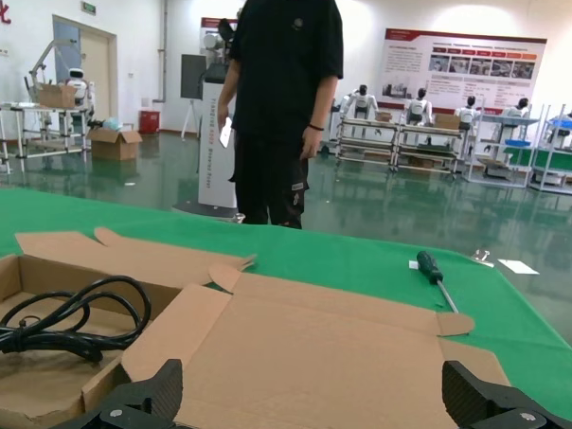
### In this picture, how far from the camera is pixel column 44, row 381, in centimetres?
34.2 centimetres

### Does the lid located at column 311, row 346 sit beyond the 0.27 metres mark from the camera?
yes

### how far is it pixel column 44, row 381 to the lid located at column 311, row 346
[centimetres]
25.3 centimetres

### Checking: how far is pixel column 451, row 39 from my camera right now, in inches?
237.1 inches

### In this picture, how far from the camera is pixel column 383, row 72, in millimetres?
6298 millimetres

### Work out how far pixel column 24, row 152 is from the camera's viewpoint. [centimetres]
443.5 centimetres

